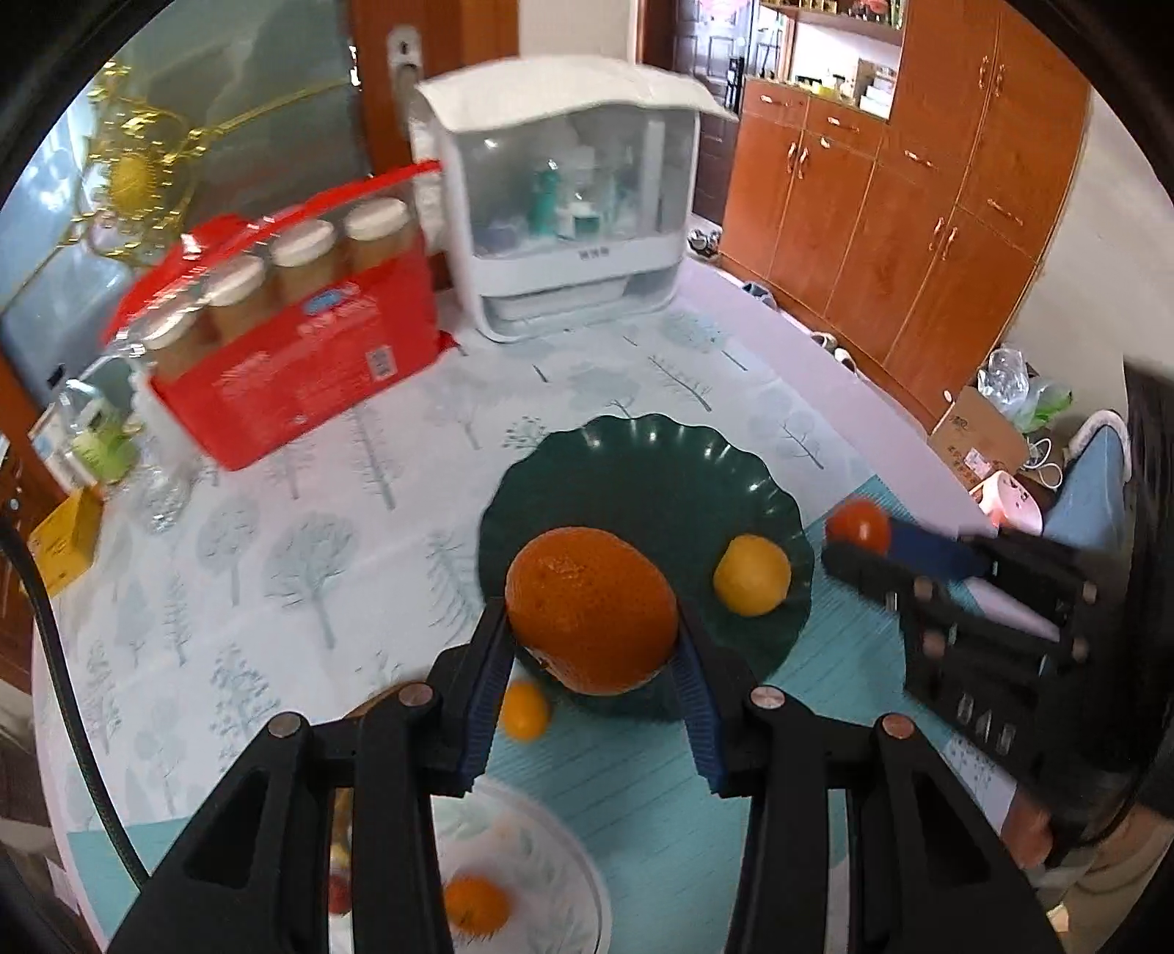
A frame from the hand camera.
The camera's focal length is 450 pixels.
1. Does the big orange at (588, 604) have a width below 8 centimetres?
yep
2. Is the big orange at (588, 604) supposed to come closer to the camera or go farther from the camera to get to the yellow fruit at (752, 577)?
farther
